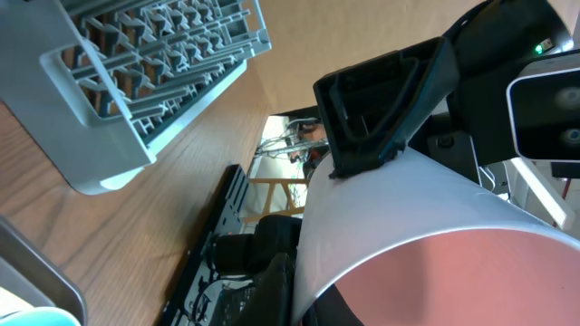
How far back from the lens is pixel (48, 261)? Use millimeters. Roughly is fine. Pixel (48, 261) sits about 253 millimeters away.
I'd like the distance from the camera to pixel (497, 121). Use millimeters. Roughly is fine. Estimated at 146 millimeters.
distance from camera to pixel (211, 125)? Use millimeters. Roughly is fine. Pixel (211, 125) sits about 563 millimeters away.
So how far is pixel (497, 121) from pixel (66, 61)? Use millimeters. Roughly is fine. Roughly 302 millimeters in a straight line.
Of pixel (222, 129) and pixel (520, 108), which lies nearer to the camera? Pixel (520, 108), it seems.
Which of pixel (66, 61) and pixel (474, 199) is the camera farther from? My answer is pixel (66, 61).
